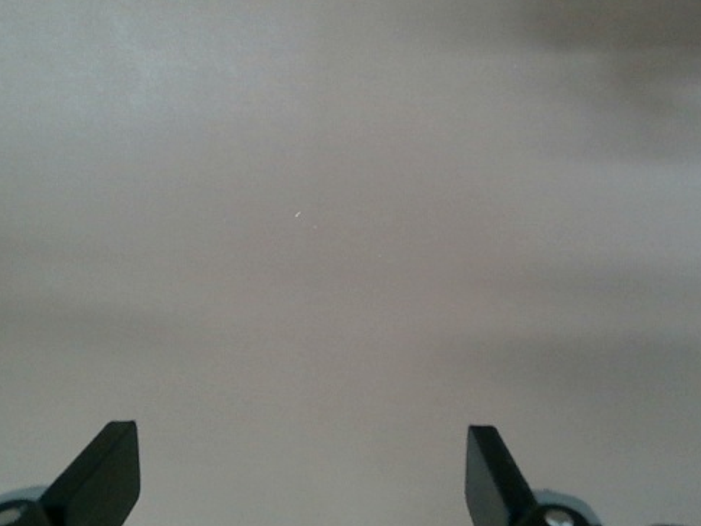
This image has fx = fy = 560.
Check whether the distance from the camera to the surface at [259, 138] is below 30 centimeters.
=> nope
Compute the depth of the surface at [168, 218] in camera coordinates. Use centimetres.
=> About 56.0 centimeters.
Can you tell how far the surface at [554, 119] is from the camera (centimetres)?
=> The surface at [554, 119] sits about 51.6 centimeters away.
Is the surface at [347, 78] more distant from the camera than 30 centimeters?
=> yep
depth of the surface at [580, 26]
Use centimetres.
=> The depth is 49.7 centimeters.
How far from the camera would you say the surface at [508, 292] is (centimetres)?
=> I'd estimate 55.5 centimeters.
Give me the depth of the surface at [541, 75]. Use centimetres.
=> Roughly 50.8 centimeters.
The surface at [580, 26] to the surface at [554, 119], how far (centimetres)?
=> I'd say 8.5 centimeters.
